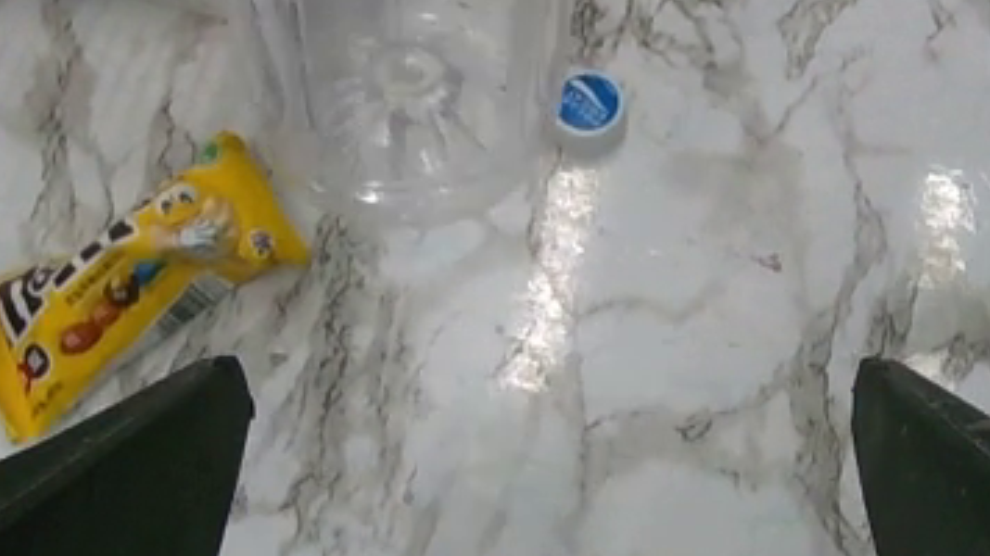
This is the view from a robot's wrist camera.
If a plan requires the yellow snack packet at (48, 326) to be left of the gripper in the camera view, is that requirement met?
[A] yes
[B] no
A
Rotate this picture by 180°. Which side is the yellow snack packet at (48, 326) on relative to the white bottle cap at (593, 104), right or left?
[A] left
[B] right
B
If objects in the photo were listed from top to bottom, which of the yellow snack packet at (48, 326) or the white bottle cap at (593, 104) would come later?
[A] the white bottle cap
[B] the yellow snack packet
B
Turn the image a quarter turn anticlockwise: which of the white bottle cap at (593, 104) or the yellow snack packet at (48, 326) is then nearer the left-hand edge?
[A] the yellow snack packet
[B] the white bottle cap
B
